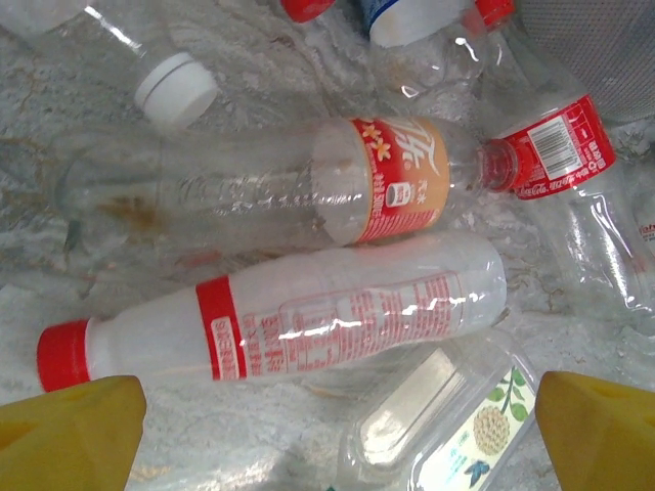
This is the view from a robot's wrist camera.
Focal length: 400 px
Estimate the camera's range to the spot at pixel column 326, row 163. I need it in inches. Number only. 6.7
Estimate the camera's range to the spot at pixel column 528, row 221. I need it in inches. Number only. 11.7
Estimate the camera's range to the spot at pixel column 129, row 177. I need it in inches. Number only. 5.6
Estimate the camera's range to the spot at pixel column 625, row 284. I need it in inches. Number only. 10.2
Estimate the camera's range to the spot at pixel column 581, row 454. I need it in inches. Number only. 3.0
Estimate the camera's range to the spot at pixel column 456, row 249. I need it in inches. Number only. 7.8
